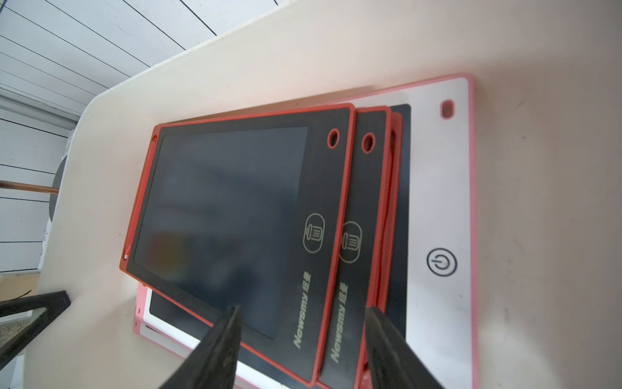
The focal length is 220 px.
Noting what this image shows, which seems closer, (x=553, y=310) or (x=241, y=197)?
(x=553, y=310)

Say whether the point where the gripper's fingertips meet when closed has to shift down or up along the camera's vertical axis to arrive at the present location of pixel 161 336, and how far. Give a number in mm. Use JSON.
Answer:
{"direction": "down", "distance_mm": 79}

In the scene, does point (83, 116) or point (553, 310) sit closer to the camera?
point (553, 310)

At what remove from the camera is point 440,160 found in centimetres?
11.1

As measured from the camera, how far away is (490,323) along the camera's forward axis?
102 mm

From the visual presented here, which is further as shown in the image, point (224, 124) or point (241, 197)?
point (224, 124)

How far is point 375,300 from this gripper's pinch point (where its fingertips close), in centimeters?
3.8

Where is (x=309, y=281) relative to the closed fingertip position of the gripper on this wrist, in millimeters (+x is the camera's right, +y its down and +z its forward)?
(3, -6, 24)

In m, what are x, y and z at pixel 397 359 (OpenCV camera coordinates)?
(0.029, 0.046, 0.065)

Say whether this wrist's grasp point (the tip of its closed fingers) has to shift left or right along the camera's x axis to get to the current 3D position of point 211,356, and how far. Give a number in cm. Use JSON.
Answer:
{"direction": "left", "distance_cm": 2.9}

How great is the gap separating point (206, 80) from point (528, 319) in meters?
0.23

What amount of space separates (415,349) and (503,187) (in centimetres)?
8.5

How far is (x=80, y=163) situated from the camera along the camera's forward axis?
0.716 ft

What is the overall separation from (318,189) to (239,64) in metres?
0.09

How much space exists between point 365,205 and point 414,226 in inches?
1.10

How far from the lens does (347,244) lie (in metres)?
0.11

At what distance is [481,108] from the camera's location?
11.1 cm

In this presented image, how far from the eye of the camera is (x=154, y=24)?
0.23 meters

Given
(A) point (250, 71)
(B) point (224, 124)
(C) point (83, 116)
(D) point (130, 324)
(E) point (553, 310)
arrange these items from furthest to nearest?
(D) point (130, 324)
(C) point (83, 116)
(B) point (224, 124)
(A) point (250, 71)
(E) point (553, 310)

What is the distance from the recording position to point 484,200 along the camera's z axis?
108 mm

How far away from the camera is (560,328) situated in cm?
9.5

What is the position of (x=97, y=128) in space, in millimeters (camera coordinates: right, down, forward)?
(-205, -62, 217)

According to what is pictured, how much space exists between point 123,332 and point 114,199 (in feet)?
0.44

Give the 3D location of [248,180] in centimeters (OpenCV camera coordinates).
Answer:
(-3.8, -0.9, 15.2)

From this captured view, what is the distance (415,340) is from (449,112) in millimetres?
108

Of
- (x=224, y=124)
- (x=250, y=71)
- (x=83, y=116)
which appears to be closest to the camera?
(x=250, y=71)

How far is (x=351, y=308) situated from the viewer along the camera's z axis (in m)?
0.11
